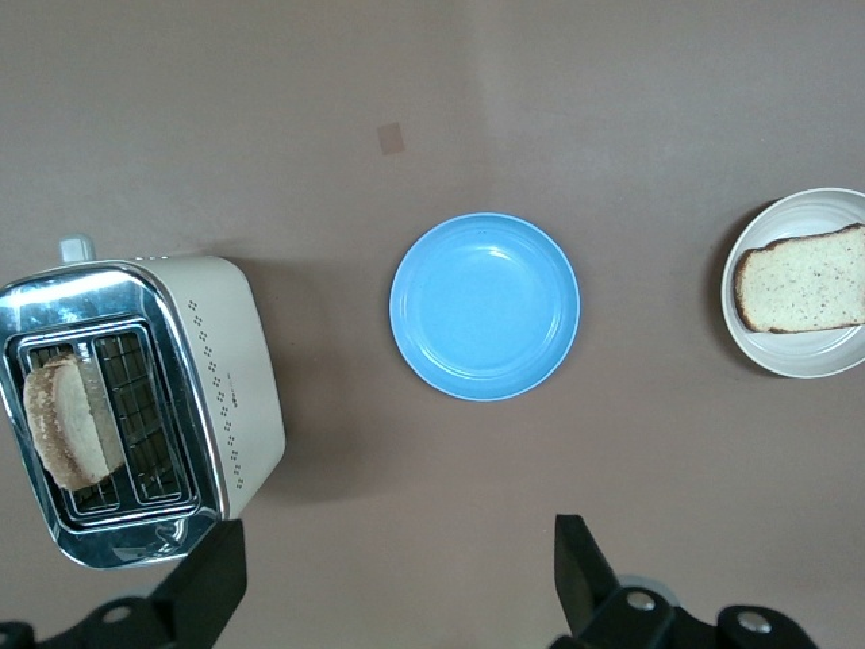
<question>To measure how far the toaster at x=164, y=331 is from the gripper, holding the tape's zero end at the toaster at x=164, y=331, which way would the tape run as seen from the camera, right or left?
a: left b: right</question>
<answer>b</answer>
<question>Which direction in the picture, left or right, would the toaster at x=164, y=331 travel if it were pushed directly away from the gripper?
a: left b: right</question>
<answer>a</answer>
